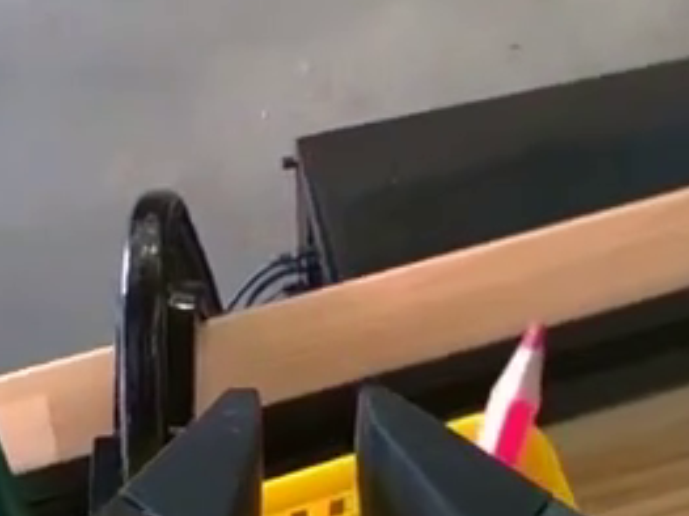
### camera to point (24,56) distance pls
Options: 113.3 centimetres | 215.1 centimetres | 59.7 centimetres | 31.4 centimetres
113.3 centimetres

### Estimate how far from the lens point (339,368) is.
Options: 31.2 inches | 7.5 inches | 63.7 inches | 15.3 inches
7.5 inches

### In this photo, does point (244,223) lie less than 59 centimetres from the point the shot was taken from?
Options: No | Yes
No

